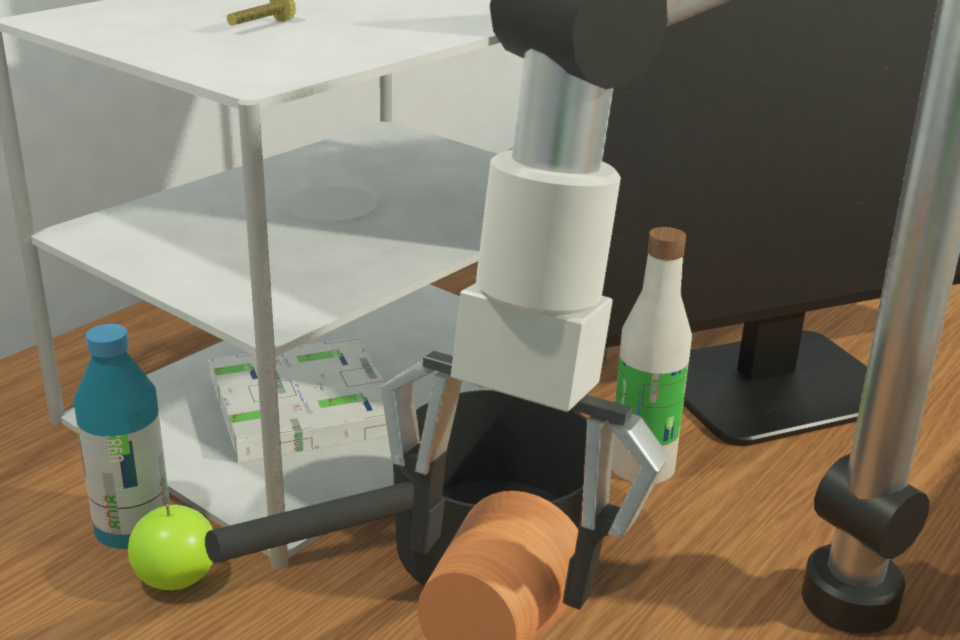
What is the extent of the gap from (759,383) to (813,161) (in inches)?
9.41

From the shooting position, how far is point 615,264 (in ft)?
3.42

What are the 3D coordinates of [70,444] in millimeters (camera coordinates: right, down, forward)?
(-379, 115, 1069)

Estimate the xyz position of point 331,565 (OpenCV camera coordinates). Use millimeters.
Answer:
(-119, 197, 927)

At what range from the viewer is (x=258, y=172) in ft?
2.52

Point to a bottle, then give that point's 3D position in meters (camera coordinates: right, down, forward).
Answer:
[655,353], at (0.148, 0.028, 0.976)

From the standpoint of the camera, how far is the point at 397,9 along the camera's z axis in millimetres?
999

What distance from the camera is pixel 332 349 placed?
1.18 metres

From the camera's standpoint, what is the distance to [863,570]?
2.824ft

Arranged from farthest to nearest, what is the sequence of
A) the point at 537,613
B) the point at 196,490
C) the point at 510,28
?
the point at 196,490, the point at 537,613, the point at 510,28

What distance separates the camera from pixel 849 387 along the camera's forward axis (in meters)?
1.18

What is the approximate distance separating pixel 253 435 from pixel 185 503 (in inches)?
3.35

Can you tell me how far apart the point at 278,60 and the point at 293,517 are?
1.081 ft

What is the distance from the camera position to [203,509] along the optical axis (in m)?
0.98

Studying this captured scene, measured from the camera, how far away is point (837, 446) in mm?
1101

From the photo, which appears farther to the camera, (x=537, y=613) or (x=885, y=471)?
(x=885, y=471)

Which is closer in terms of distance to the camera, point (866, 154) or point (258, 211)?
point (258, 211)

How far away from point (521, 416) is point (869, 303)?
58.1cm
